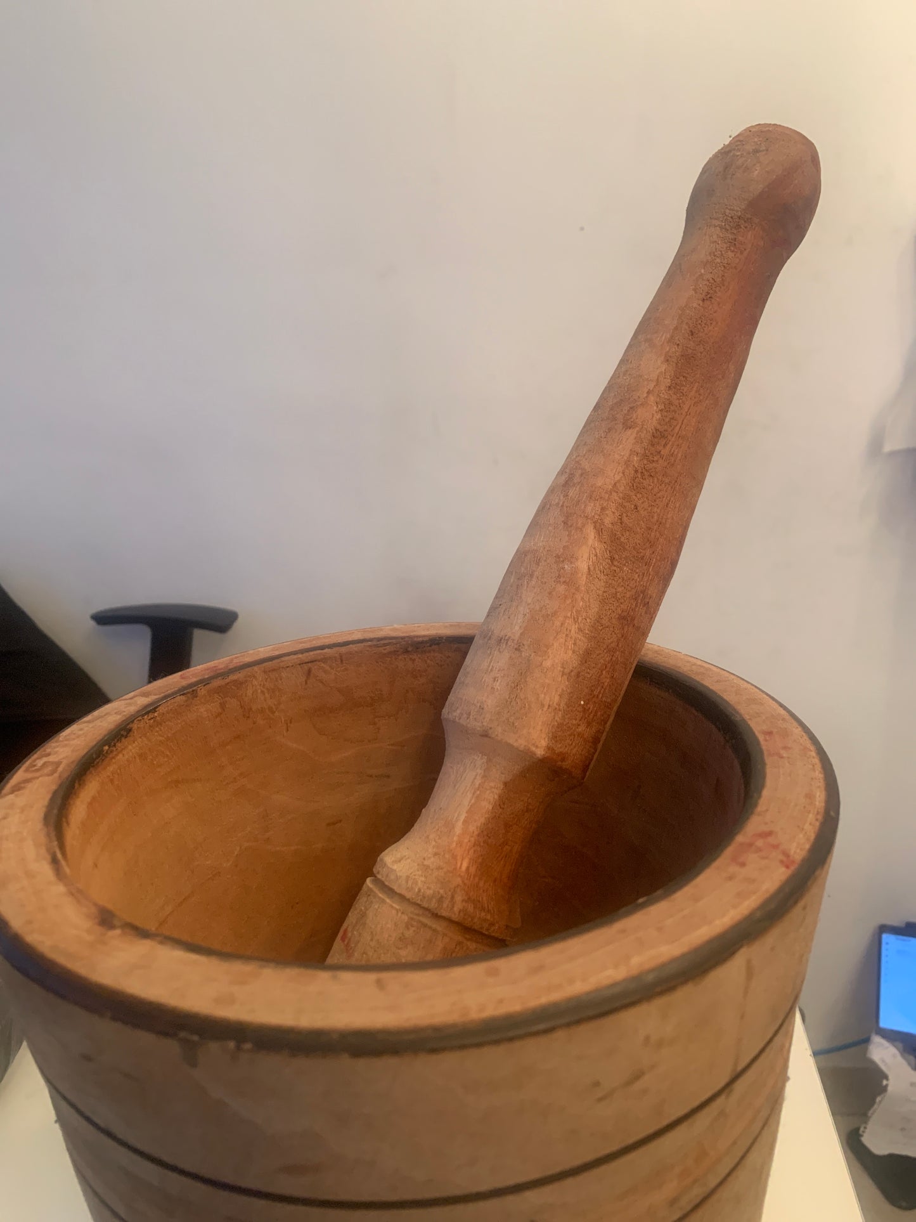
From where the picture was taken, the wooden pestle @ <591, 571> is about 260 millimetres away.
